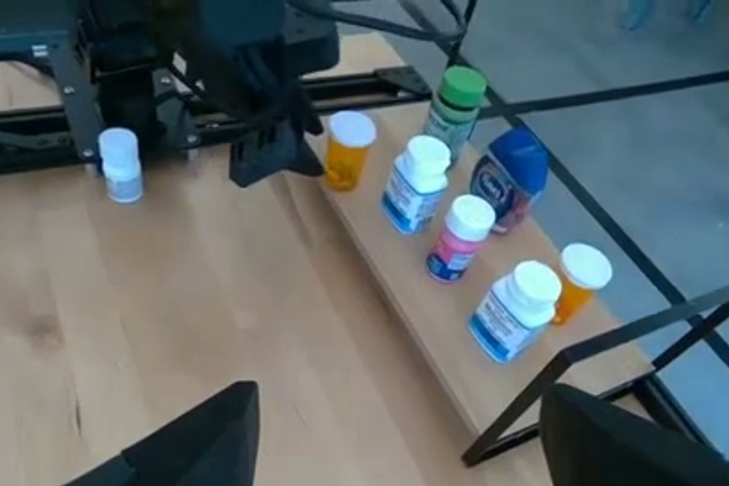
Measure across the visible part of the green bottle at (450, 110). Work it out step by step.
Actual span ≈ 4.8 cm
Edge pixels: (432, 104), (475, 120)
Apparent span = √((475 - 432)² + (120 - 104)²) = 46 px
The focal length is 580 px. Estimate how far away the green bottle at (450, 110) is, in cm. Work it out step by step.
Depth = focal length × actual span / apparent span = 580 × 4.8 / 46 = 60.5 cm
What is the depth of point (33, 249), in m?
0.535
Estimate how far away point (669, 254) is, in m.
2.022
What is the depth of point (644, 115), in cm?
254.3
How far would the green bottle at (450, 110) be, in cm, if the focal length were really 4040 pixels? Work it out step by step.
Depth = focal length × actual span / apparent span = 4040 × 4.8 / 46 = 421.6 cm
